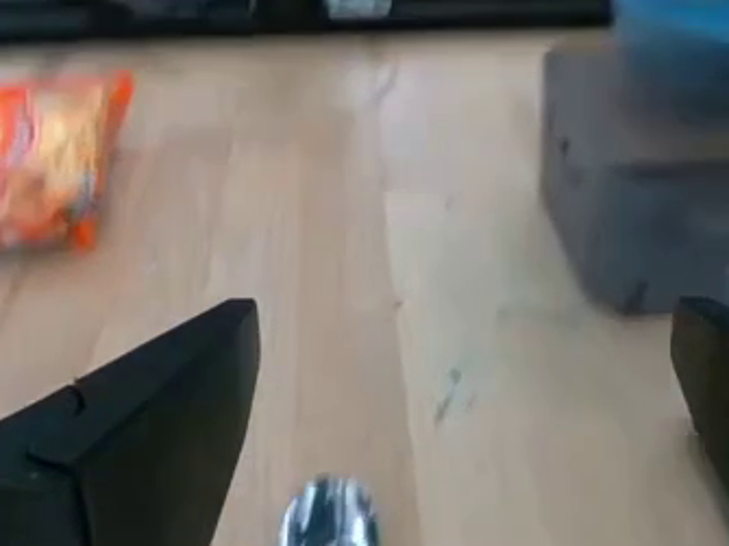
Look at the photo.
* **the spoon horizontal side vs hand:** left
* **the spoon height off gripper centerline, wrist view:** 5 inches down
* **end effector to the spoon axial:** 3 inches
